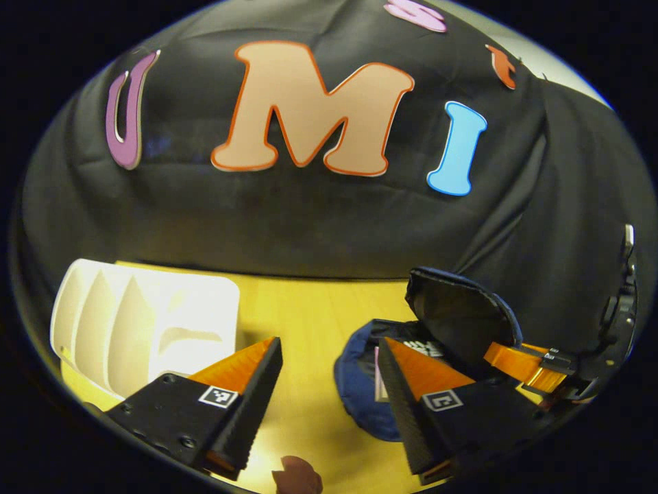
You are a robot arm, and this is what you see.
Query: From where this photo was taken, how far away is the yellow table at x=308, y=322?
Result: 0.44 m, roughly.
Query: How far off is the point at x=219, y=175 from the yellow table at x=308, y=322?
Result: 0.37 m or so.
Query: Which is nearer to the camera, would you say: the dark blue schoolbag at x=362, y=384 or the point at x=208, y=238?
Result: That's the dark blue schoolbag at x=362, y=384.
